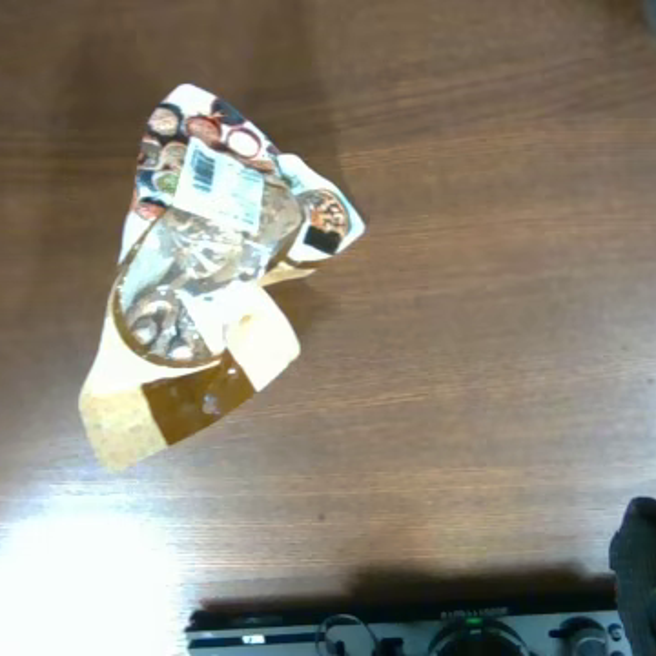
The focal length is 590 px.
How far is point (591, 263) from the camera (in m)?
0.376
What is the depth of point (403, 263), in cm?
38.6
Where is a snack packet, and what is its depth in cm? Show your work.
Pixel: (241, 219)
Endpoints: (104, 464), (271, 144)
Apparent span = √((271 - 104)² + (464 - 144)²) = 361 px
Real span ≈ 20.9 cm
Depth = focal length · real span / apparent span = 590 · 20.9 / 361 = 34.2 cm
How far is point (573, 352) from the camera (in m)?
0.386
